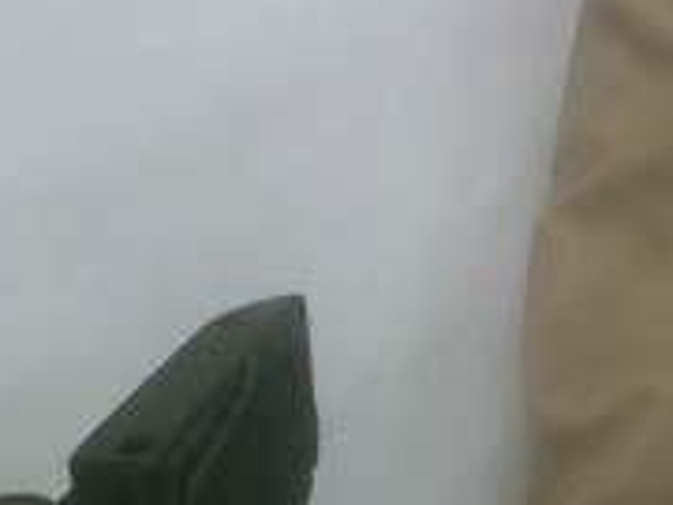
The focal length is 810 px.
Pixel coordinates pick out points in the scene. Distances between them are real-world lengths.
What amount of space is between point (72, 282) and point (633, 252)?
0.126 m

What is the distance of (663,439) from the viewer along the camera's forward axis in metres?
0.131

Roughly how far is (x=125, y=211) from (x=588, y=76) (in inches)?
4.55

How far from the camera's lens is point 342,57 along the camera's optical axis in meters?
0.237

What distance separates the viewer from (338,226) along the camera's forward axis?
0.206 meters

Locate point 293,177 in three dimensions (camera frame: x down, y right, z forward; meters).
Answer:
(-0.019, -0.010, 0.214)

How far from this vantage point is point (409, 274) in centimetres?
19.8

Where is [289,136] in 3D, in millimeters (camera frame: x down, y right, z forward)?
(-30, -11, 222)

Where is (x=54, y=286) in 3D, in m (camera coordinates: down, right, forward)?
(0.008, -0.061, 0.199)

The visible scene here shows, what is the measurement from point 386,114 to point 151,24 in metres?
0.071

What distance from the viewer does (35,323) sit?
19.4 cm

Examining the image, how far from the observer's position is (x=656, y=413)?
13.6 centimetres

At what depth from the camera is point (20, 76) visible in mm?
234

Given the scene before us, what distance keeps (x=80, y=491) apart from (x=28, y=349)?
0.419ft

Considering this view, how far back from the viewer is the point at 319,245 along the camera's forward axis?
7.99 inches

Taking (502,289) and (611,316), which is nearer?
(611,316)

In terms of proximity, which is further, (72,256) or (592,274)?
(72,256)

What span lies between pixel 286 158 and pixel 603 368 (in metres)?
0.103

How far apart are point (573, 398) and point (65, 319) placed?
4.44 inches

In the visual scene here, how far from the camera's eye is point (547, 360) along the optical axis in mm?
159

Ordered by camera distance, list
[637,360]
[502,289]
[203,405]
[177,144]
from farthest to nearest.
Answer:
[177,144]
[502,289]
[637,360]
[203,405]

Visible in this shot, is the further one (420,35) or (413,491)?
(420,35)

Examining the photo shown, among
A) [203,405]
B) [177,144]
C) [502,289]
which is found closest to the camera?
[203,405]
